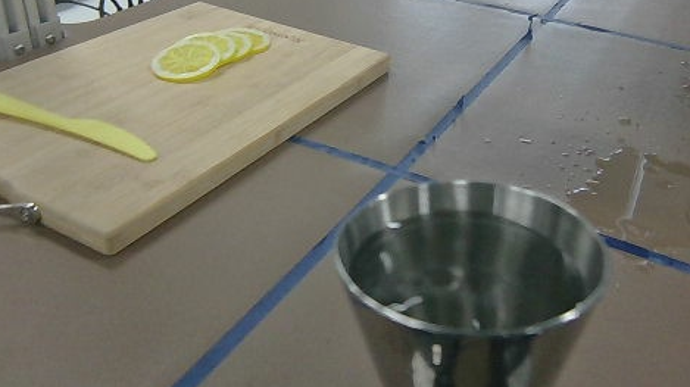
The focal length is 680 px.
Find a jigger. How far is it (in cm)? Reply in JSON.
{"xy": [472, 278], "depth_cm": 13.8}
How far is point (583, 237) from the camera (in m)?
0.123
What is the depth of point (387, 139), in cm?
54.3
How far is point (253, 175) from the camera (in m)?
0.483
